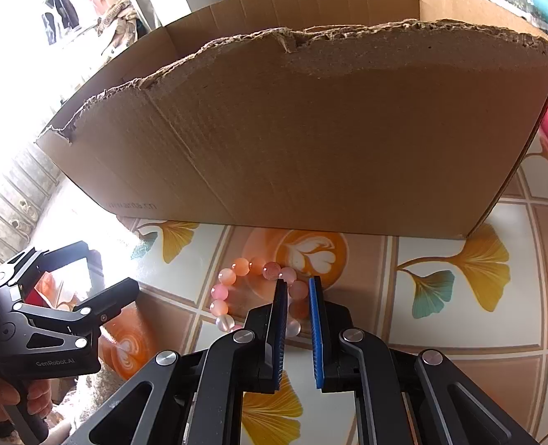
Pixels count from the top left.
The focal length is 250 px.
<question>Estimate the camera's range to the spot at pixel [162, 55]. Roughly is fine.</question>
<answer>About 0.24 metres.</answer>
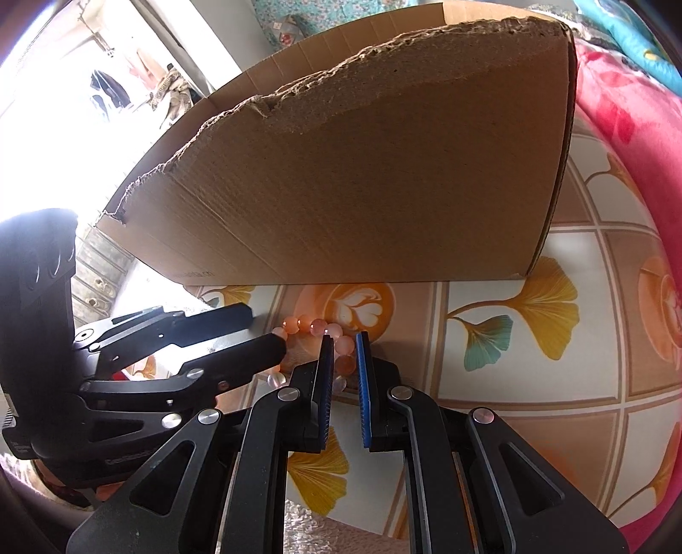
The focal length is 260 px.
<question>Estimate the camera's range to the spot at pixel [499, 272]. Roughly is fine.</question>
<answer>About 0.11 metres.</answer>
